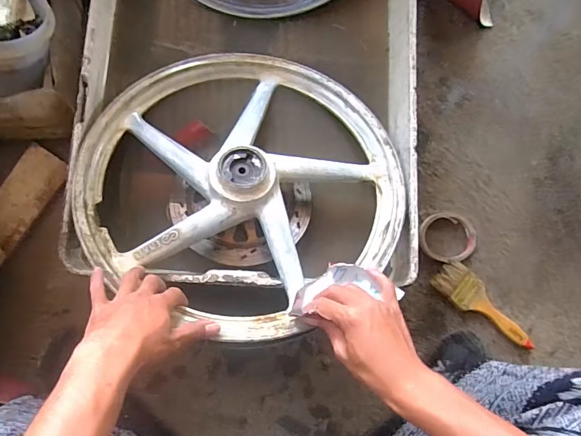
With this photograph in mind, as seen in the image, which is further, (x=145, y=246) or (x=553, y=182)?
(x=553, y=182)

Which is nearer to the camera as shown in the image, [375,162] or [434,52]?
[375,162]

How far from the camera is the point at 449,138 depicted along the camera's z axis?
0.732 metres

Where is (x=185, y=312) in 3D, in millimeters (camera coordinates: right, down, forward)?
(-127, 114, 483)

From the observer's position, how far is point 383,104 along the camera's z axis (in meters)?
0.688

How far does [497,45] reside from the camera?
771mm

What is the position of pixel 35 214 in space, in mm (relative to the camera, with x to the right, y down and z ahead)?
(-412, -5, 629)

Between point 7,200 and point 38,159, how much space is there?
0.268ft

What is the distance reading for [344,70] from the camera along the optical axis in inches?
29.42

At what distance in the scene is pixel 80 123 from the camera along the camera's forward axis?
55.8 cm

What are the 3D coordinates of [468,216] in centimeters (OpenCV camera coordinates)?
(29.4, -0.3, 71.3)

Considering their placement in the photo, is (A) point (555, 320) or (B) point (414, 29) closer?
(B) point (414, 29)

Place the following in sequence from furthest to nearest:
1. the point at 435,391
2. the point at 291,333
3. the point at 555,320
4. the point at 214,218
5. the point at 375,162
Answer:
the point at 555,320
the point at 375,162
the point at 214,218
the point at 291,333
the point at 435,391

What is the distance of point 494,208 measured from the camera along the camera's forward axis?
0.722 metres

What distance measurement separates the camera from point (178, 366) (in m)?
0.633

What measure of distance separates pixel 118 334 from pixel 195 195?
290mm

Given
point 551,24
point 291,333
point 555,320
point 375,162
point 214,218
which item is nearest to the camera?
point 291,333

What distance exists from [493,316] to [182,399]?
1.651 feet

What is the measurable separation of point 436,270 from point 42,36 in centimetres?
67.8

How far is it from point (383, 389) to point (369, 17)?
24.67 inches

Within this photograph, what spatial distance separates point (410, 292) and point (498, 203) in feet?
0.712

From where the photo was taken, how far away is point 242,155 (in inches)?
22.04

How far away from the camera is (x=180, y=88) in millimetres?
644
